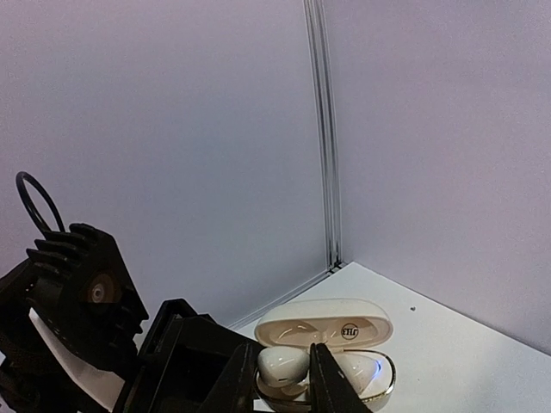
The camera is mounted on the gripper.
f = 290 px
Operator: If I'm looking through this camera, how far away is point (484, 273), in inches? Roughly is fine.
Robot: 19 in.
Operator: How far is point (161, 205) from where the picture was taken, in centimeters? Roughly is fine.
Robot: 52 cm, roughly.
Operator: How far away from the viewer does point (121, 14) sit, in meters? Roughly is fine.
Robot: Maybe 0.38 m.
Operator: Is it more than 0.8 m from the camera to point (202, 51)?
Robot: no
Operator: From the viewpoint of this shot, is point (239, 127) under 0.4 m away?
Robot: no
